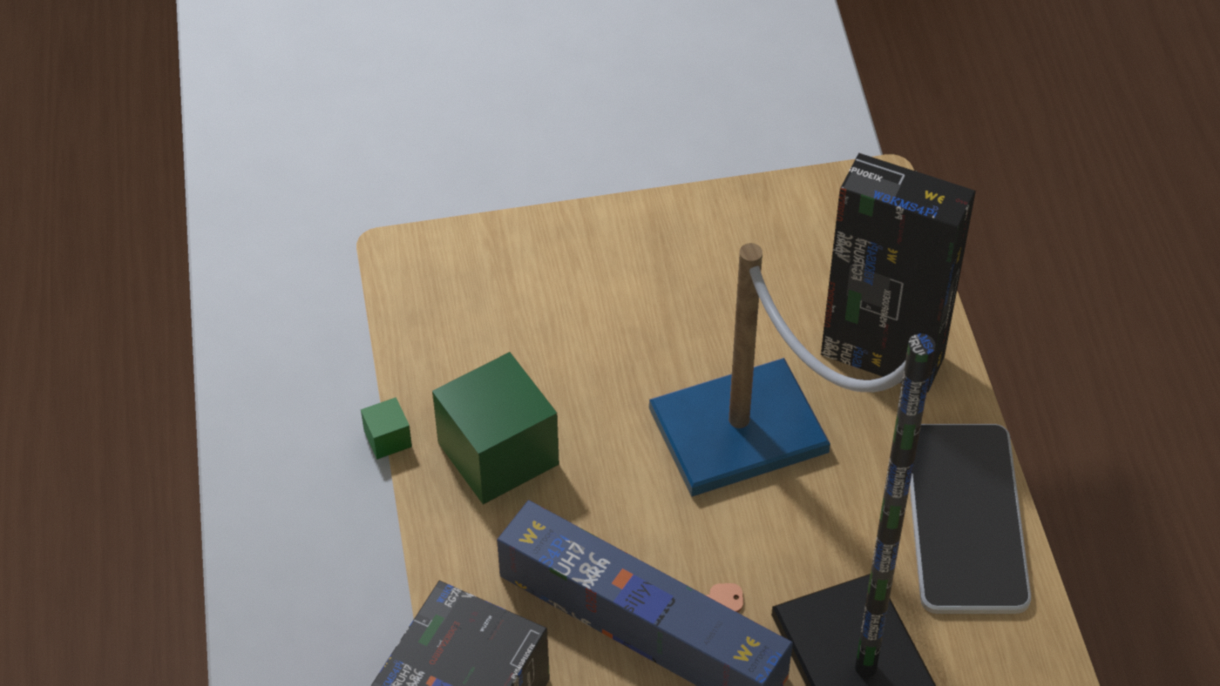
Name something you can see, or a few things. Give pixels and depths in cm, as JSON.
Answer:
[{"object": "phone", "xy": [968, 521], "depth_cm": 150.9}]

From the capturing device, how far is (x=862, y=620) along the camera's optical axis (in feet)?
4.78

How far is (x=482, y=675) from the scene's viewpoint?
54.10 inches

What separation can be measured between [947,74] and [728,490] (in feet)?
4.87

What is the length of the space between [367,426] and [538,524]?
155 mm

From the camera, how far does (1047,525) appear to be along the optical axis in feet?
8.16

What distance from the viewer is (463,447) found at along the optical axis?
1507mm

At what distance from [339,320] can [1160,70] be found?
1603 millimetres

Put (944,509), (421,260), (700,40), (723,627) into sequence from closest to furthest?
(723,627) → (944,509) → (421,260) → (700,40)

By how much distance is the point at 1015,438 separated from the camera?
2559 millimetres

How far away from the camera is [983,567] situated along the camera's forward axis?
1487 millimetres

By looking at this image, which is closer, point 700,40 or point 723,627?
point 723,627

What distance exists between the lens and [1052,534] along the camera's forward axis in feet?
8.14

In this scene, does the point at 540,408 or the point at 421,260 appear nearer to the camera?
the point at 540,408

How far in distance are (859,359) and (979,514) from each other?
0.481ft

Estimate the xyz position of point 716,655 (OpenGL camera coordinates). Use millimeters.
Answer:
(66, -194, -1405)

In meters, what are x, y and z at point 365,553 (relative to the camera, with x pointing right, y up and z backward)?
(-0.163, -0.140, -1.508)

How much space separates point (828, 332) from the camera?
5.188ft
